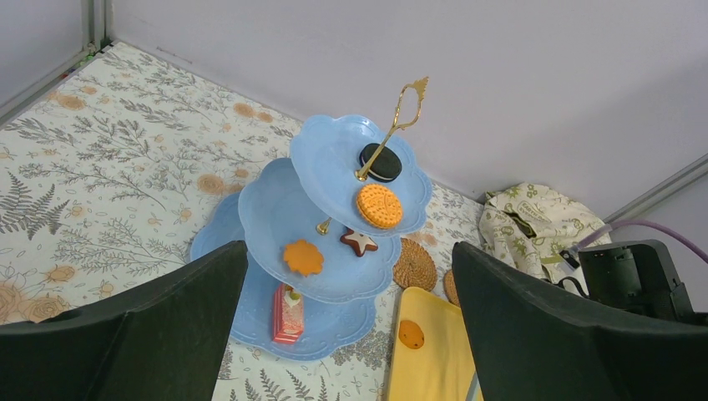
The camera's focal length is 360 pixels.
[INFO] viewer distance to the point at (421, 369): 0.49 metres.
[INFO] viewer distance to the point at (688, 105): 0.69 metres.
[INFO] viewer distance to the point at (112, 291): 0.38 metres.
